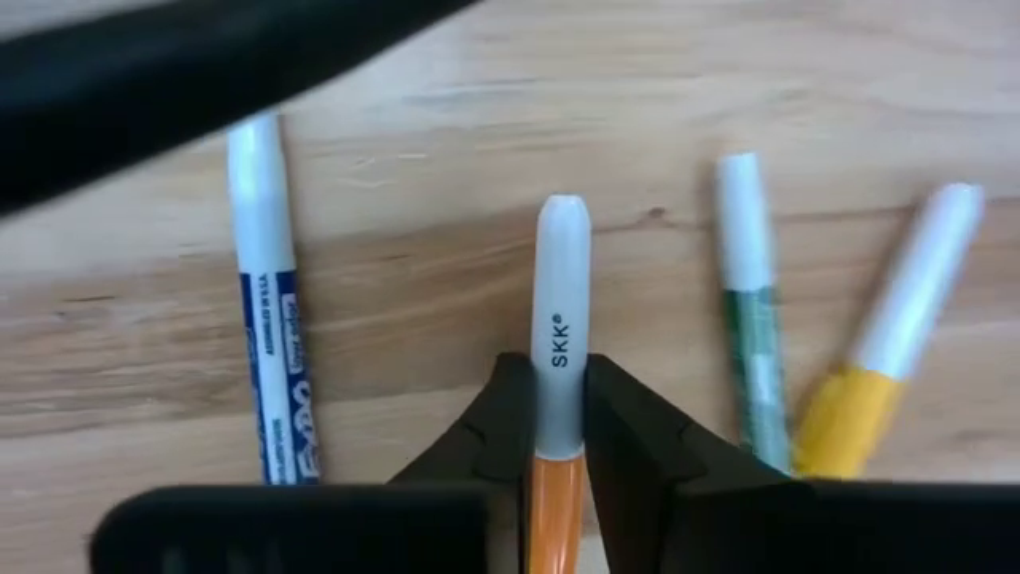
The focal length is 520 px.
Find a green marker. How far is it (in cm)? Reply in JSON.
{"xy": [749, 278], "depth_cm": 11.4}
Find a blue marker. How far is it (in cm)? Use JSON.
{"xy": [257, 168], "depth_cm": 9.2}
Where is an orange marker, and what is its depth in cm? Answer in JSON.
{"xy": [558, 311], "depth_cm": 9.6}
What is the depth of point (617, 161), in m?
0.112
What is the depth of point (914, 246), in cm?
12.5
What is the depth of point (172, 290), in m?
0.099
